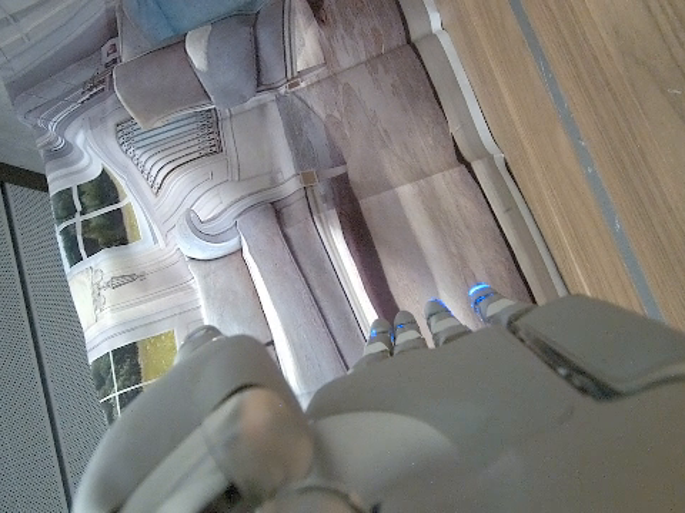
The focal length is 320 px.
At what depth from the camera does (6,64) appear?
0.779 metres

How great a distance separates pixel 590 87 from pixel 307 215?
32.8 cm

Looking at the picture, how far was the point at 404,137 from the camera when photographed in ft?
1.600

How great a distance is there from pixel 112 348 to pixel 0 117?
1.059 metres

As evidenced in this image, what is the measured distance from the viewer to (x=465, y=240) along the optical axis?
0.418 meters

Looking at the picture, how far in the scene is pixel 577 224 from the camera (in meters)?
0.327

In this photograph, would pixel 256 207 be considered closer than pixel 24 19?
Yes

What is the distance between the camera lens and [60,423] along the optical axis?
43.59 inches

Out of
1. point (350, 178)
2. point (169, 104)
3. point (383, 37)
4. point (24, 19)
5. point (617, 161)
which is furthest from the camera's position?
point (24, 19)

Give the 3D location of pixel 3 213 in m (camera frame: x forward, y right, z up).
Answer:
(1.230, -1.261, 0.146)

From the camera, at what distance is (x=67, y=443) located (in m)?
1.097

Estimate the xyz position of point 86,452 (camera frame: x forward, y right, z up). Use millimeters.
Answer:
(1122, -907, -642)

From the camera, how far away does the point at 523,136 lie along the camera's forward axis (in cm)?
38.3

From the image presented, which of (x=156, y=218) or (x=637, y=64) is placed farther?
(x=156, y=218)

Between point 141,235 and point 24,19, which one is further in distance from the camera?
point 24,19

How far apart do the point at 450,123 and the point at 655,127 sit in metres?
0.309

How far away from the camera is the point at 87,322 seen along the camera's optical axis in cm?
65.9

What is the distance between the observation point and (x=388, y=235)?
0.431 metres

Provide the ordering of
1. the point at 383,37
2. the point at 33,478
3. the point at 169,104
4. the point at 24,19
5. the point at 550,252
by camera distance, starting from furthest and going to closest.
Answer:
1. the point at 33,478
2. the point at 24,19
3. the point at 169,104
4. the point at 383,37
5. the point at 550,252

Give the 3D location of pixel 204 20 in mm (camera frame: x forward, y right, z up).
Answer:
(659, -272, 429)

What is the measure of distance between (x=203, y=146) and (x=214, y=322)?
11.19 inches

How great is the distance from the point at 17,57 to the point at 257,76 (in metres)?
0.645

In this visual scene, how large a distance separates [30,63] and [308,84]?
2.277 ft
